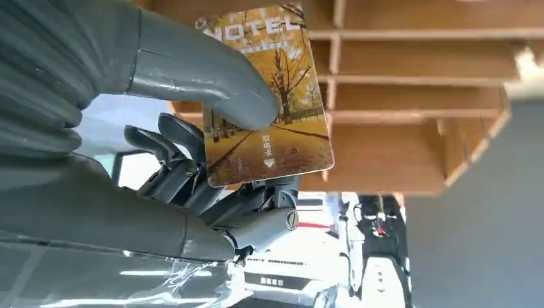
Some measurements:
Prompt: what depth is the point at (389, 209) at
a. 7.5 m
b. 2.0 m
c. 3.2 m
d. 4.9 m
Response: b. 2.0 m

